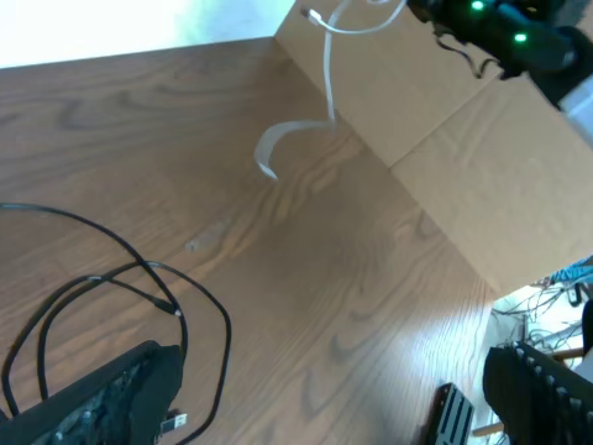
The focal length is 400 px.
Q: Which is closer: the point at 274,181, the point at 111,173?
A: the point at 111,173
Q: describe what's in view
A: A wooden tabletop with a looped black cable on it, brown cardboard along the right side, a white cable near the top, a black arm-like device with green lights at top right, and dark gripper fingers at the bottom corners.
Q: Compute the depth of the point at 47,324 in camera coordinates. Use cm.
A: approximately 40.1 cm
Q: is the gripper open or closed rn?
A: It's open, with the fingers spread wide apart.
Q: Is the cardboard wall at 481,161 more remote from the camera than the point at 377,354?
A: yes
